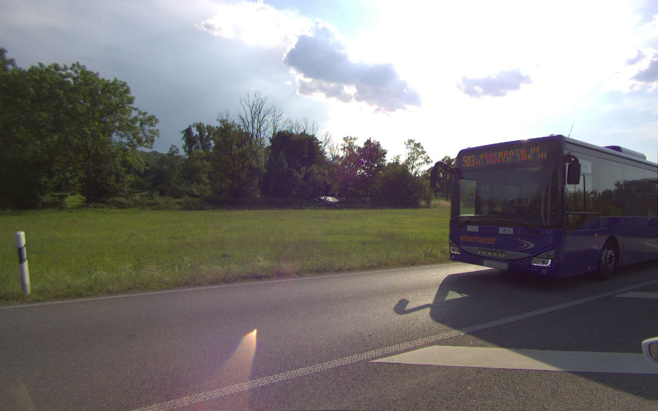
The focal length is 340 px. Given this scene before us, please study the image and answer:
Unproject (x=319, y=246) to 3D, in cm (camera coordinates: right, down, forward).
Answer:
(-46, 139, 1269)

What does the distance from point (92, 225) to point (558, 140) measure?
2240 cm

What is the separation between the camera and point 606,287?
21.5 ft

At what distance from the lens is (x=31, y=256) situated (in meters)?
9.38

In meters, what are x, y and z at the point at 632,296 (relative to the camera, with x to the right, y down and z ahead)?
(5.40, 1.52, 6.05)

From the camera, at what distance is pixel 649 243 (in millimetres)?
9498

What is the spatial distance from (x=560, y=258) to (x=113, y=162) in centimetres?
4161

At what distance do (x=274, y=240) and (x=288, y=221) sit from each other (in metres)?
12.2

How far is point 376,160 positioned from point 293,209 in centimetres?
3253

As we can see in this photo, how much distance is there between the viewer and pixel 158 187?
42.7 meters

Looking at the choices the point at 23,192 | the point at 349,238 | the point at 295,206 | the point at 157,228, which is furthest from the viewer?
the point at 295,206

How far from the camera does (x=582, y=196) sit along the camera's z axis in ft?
22.5

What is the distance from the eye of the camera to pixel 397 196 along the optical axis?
68.4 meters

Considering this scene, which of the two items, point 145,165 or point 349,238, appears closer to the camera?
point 349,238

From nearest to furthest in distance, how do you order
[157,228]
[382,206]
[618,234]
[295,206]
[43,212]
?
[618,234] < [157,228] < [43,212] < [295,206] < [382,206]

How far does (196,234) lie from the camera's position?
15213 millimetres

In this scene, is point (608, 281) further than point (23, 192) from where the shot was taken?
No

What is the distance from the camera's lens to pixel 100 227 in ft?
61.3

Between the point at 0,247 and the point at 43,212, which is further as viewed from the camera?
the point at 43,212

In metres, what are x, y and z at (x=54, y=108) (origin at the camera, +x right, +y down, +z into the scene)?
(-27.10, -9.40, 33.00)

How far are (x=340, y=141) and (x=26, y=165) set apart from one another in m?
46.5

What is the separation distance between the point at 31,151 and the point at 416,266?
3637 centimetres

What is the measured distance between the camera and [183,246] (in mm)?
11438
